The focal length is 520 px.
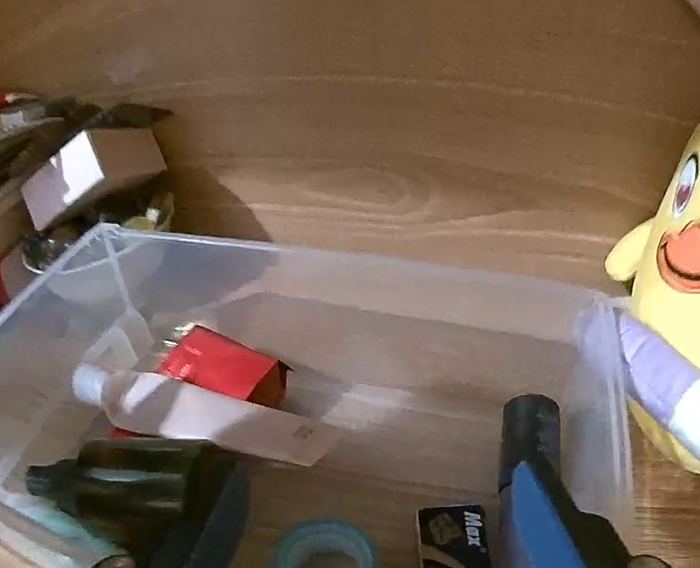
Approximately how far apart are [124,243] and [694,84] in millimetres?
322

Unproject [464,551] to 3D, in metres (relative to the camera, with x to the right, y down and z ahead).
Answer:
(0.043, 0.100, 0.171)

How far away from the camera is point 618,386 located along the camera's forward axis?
15.8cm

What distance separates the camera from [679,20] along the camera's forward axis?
8.15 inches

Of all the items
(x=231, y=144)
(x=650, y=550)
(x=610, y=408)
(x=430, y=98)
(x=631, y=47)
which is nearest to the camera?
(x=610, y=408)

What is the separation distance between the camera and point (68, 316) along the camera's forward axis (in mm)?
238

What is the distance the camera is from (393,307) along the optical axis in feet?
0.759

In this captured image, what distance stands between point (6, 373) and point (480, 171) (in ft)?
0.903

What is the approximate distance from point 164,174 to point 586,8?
0.949 ft

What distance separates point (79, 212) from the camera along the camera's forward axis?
0.299 meters

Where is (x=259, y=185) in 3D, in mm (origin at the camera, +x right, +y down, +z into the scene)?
(-60, -66, 336)

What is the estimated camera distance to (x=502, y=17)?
24.1 centimetres

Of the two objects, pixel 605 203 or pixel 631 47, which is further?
pixel 605 203

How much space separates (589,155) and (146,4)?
28.8cm

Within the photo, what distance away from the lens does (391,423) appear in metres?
0.240

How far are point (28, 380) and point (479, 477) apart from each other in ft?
0.714

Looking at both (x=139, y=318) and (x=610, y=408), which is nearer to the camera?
(x=610, y=408)

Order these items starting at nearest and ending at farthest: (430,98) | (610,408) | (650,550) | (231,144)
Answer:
1. (610,408)
2. (650,550)
3. (430,98)
4. (231,144)

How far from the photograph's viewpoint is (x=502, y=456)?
20.0 centimetres

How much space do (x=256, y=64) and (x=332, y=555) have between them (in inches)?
10.53

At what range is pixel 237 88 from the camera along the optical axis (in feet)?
0.995

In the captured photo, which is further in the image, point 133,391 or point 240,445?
point 133,391

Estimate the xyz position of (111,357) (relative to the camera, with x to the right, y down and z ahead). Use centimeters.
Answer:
(-13.5, 3.9, 26.7)
